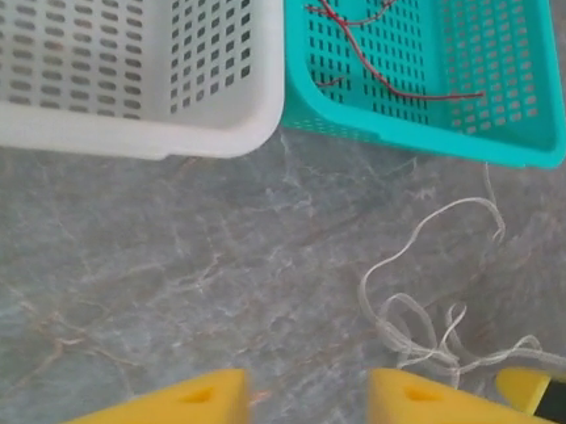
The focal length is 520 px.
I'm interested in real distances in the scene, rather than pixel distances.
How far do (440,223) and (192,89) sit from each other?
26.2 centimetres

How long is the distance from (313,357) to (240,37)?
22.3 cm

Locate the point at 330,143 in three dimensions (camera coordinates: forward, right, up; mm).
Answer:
(414, 38, 55)

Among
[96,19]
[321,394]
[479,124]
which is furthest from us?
[479,124]

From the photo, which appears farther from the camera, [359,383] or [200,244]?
[359,383]

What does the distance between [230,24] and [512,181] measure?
1.207ft

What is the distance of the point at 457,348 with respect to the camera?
0.446 m

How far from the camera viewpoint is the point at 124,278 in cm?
31.4

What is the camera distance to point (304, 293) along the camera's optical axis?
377 mm

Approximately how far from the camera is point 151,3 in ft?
1.136

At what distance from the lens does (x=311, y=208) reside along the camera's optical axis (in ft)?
1.292

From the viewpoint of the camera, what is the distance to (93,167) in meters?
0.316

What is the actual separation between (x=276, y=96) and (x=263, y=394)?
0.199m

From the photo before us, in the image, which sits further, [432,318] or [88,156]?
[432,318]

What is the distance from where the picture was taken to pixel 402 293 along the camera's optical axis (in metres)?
0.425

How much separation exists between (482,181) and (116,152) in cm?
39.0

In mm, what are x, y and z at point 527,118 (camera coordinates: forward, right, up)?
(419, 203, 77)

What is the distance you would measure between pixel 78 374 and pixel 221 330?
8.9 centimetres

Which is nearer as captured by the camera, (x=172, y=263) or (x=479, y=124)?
(x=172, y=263)

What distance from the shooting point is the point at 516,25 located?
1.421 ft

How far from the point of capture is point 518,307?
0.496 m

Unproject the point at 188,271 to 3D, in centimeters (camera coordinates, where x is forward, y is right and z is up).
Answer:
(33.5, -6.1, -3.8)

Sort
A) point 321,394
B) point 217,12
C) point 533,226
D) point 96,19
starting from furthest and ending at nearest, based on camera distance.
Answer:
1. point 533,226
2. point 321,394
3. point 96,19
4. point 217,12
